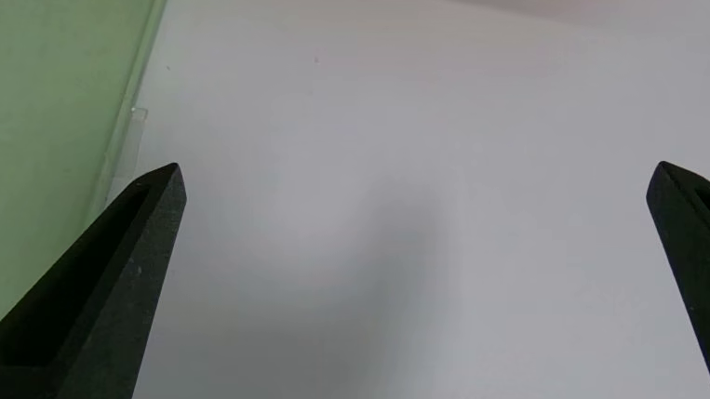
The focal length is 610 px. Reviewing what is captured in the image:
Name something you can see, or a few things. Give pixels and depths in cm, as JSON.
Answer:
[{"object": "white table", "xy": [460, 102], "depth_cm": 26.7}]

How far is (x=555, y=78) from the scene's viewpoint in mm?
280

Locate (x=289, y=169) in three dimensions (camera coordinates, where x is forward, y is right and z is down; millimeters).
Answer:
(242, -26, -12)

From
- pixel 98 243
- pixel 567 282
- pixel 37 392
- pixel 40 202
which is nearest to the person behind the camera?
pixel 37 392

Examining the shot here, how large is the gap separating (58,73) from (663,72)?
0.896ft

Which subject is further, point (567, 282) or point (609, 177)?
point (609, 177)

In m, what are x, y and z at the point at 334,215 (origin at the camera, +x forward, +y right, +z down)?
(0.237, -0.008, 0.006)

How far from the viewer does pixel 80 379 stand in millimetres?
70

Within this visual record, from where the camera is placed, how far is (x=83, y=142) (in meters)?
0.231

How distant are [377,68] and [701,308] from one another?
0.630ft

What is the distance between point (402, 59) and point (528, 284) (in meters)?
0.112

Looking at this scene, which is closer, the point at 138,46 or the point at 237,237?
the point at 237,237

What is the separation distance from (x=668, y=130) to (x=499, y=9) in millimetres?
97

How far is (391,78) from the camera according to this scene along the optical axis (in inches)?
10.48

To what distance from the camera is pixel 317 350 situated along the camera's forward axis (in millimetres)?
216

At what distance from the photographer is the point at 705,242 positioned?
9.5 centimetres

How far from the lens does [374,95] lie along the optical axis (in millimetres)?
261

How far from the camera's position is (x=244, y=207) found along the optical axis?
23.3 centimetres
